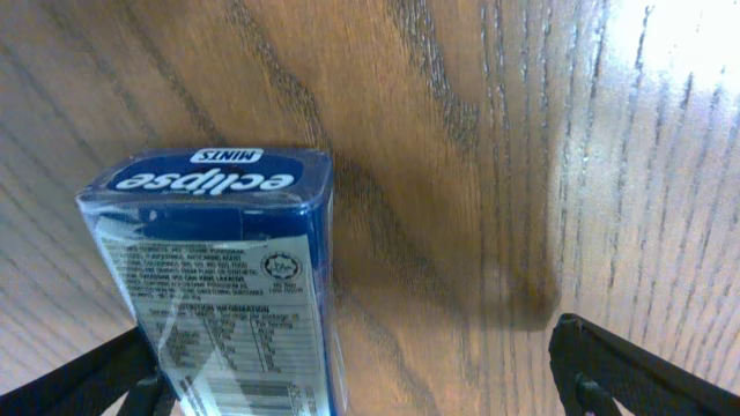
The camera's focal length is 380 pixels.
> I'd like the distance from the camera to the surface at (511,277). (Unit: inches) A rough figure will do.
4 in.
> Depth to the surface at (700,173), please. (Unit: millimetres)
75 mm.
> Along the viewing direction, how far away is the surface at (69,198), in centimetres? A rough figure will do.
8 cm.
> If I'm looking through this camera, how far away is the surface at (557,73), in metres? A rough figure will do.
0.07 m.
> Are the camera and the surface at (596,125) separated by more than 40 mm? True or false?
True.
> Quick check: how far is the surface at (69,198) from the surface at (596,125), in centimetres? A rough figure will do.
11 cm.
